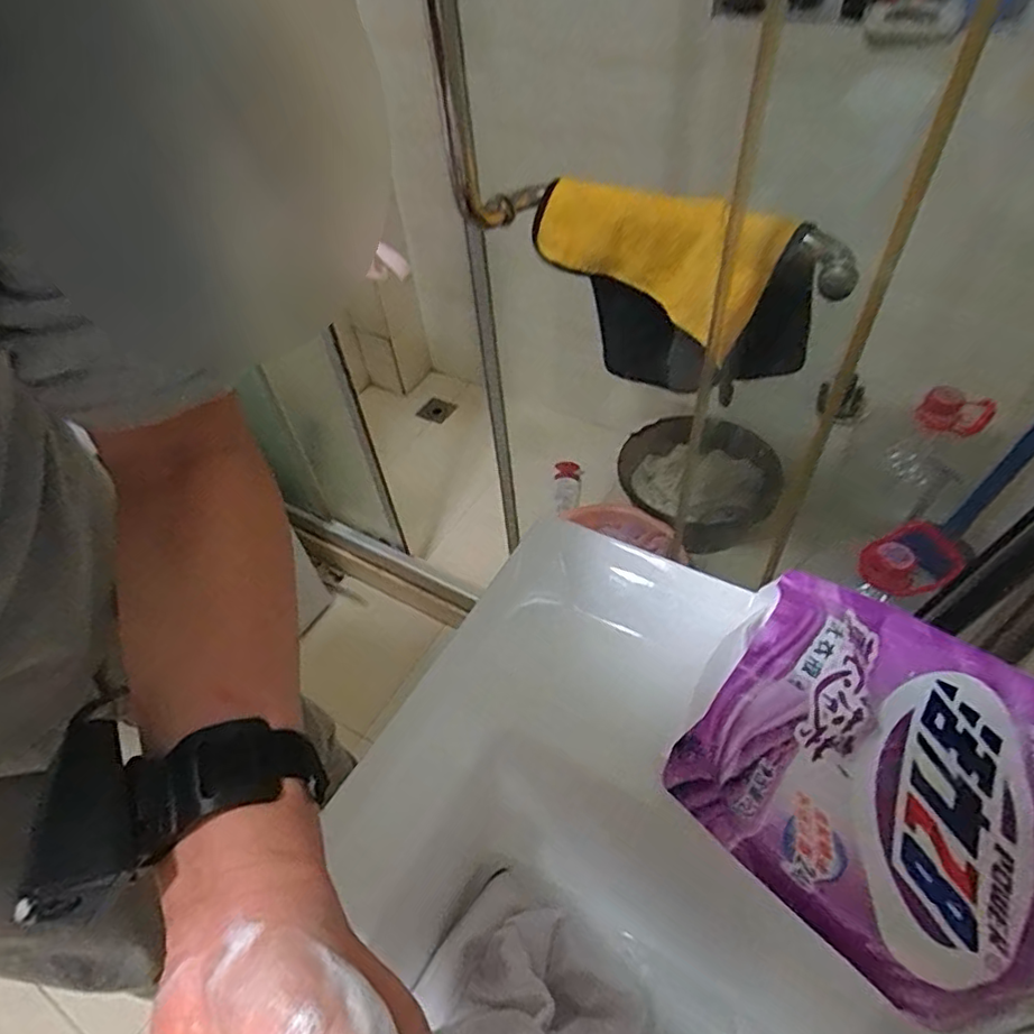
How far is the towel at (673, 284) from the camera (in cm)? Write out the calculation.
Opposite edges: (541, 260), (807, 260)
Actual size ≈ 30.7 cm
Size in pixels = 807 − 541 = 266 px
Focal length ≈ 640 px
Distance from the camera = focal length × actual size / size in pixels = 640 × 30.7 / 266 = 73.9 cm
